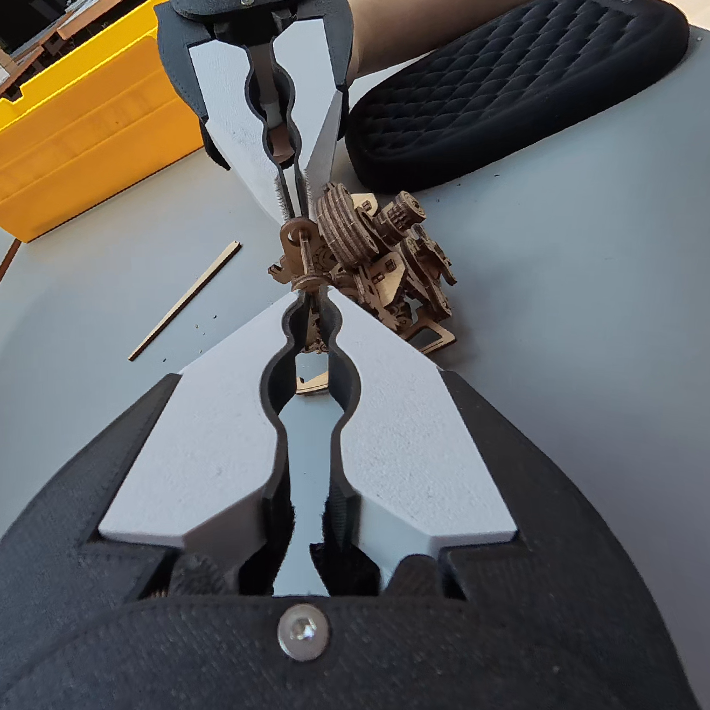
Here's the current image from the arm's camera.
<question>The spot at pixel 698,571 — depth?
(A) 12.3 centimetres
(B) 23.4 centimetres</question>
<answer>A</answer>
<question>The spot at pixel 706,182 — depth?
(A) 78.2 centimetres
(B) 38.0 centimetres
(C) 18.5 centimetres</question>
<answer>C</answer>
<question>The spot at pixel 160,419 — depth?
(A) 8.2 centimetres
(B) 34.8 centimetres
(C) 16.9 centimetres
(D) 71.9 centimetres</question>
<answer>A</answer>
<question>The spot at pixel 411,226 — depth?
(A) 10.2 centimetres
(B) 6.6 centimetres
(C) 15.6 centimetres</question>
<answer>C</answer>
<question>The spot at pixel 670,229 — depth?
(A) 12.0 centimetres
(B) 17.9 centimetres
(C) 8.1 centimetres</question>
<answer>B</answer>
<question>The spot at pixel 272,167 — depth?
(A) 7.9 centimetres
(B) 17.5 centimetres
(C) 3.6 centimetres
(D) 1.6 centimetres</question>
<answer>B</answer>
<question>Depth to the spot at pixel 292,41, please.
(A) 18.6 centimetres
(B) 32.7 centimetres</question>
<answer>A</answer>
